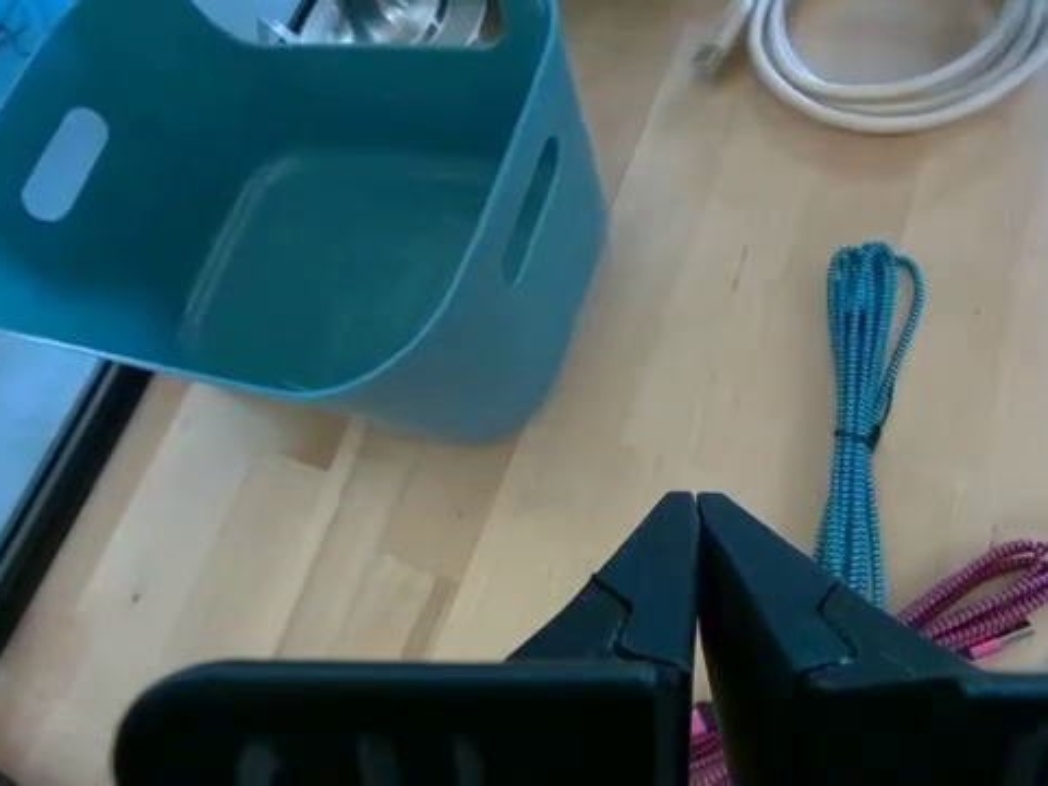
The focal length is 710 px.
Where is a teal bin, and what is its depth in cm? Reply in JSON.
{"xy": [319, 243], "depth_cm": 41.0}
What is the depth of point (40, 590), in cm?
37.6
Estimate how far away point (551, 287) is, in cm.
30.1
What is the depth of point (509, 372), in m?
0.286
